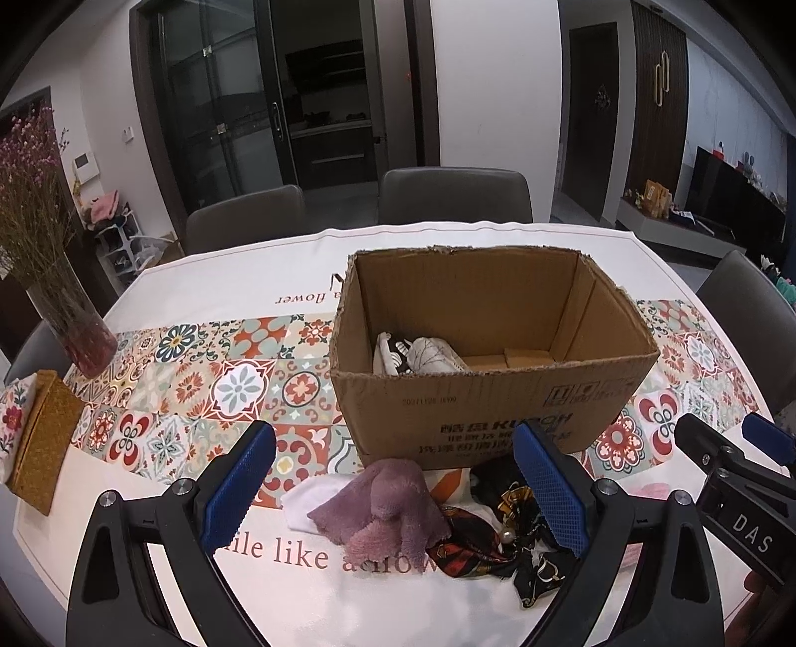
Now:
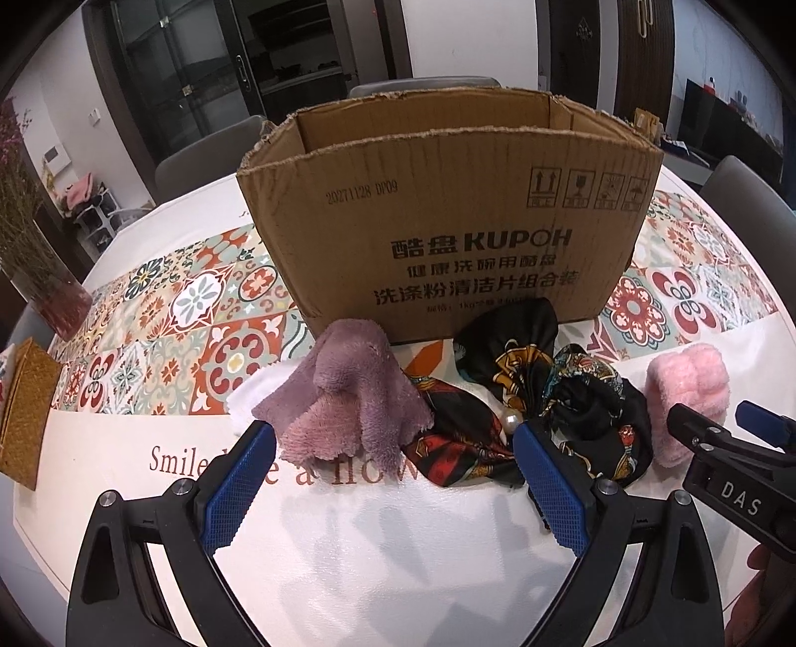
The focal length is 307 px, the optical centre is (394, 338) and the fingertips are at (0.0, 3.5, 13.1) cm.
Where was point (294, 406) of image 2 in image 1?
[349, 520]
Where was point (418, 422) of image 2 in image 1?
[440, 534]
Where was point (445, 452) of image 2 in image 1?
[458, 555]
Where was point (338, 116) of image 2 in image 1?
[393, 262]
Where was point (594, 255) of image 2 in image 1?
[587, 422]
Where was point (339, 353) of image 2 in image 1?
[391, 491]
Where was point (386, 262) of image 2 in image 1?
[434, 433]
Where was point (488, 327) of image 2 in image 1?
[499, 470]
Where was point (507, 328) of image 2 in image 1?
[512, 475]
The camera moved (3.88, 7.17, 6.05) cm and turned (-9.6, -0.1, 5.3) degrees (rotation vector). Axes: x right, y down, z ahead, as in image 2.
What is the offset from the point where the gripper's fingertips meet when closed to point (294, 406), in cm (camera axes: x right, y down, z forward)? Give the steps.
In image 1: (349, 520)
Lens distortion: large, but it has little effect on this depth
Without the rotation = (349, 520) rotated by (9.6, 0.1, -5.3) degrees = (366, 459)
Parallax in x = 366 - 294 = 72 px
Pixels from centre = 366 - 394 = -28 px
Depth = (focal length × move right - pixels from centre × move ahead) / parallax = (307 × 3.88 - (-28) × 6.05) / 72 = (1191.16 - (-169.4)) / 72 = 1360.56 / 72 = 18.9 cm
Right of the camera ≈ -6.5 cm
Down from the camera ≈ 4.4 cm
From the fingertips = (right, down, depth) - fingertips = (-6.5, 4.4, 18.9) - (0.0, 3.5, 13.1) = (-6.5, 0.9, 5.8) cm
Is that point where the fingertips would close? no
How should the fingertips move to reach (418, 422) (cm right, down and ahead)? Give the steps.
In image 1: (440, 534)
Lens distortion: too large to triangulate
Depth ≈ 18.7 cm
Right of the camera ≈ 1.5 cm
Down from the camera ≈ 5.3 cm
From the fingertips = (right, down, depth) - fingertips = (1.5, 5.3, 18.7) - (0.0, 3.5, 13.1) = (1.5, 1.8, 5.6) cm
Is that point where the fingertips would close? no
